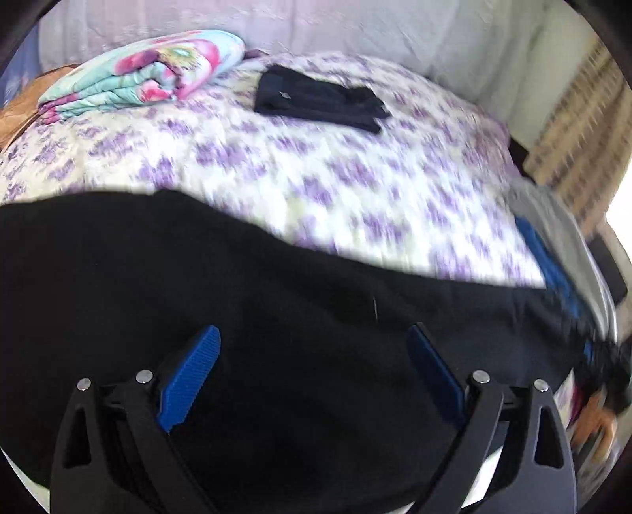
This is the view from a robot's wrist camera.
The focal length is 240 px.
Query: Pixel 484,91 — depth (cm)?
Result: In this image, the depth of pixel 484,91 is roughly 59.5 centimetres.
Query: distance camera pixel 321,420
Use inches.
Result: The distance between the lens and pixel 321,420 is 4.2 inches.
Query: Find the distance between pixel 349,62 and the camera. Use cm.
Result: Seen from the camera, pixel 349,62 lies at a depth of 53.2 centimetres.
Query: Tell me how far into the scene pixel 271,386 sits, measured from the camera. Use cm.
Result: The distance from the camera to pixel 271,386 is 11.2 centimetres.
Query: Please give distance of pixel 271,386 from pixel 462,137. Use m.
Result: The distance of pixel 271,386 from pixel 462,137 is about 0.826 metres.
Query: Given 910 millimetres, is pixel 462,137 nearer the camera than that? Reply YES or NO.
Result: YES
